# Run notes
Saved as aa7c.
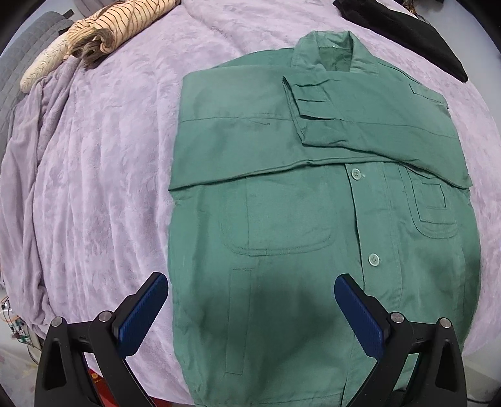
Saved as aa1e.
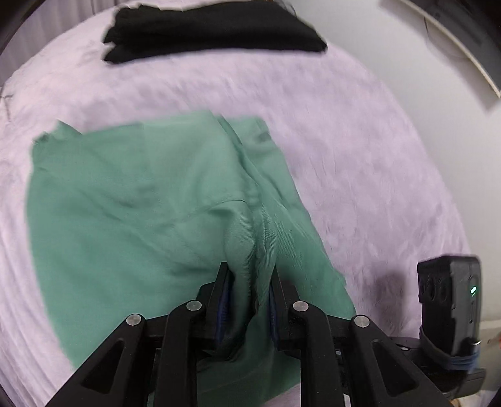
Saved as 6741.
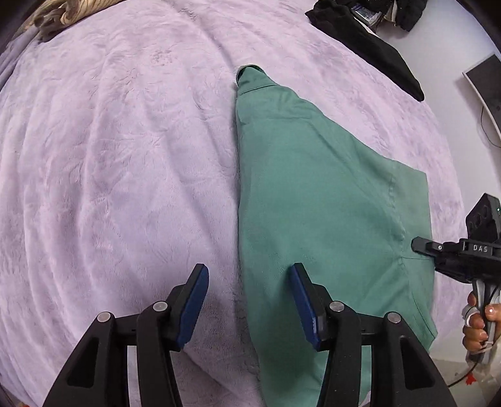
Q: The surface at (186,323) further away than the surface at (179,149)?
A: No
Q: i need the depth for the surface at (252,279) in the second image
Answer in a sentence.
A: The depth of the surface at (252,279) in the second image is 4.0 in.
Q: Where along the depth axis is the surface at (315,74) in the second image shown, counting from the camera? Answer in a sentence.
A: The estimated depth of the surface at (315,74) in the second image shown from the camera is 9.9 in.
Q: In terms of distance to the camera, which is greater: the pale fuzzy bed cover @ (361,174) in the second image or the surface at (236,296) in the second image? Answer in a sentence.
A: Between the pale fuzzy bed cover @ (361,174) in the second image and the surface at (236,296) in the second image, the one lying at greater depth is the pale fuzzy bed cover @ (361,174) in the second image.
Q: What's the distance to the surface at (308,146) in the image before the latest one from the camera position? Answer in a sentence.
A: The camera depth at the surface at (308,146) in the image before the latest one is 8.2 in.
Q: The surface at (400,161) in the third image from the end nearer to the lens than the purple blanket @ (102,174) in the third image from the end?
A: Yes
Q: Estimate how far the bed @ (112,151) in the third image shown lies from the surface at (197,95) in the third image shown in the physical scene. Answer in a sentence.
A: Going straight from the surface at (197,95) in the third image shown to the bed @ (112,151) in the third image shown covers 4.1 in.
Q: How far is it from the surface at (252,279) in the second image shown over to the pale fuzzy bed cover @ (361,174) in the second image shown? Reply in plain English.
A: Straight-line distance, the surface at (252,279) in the second image shown to the pale fuzzy bed cover @ (361,174) in the second image shown: 7.1 in.
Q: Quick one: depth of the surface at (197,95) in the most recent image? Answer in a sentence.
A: The surface at (197,95) in the most recent image lies at roughly 7.3 in from the camera.
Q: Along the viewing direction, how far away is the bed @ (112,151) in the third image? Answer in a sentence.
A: The bed @ (112,151) in the third image is at a depth of 6.2 in.
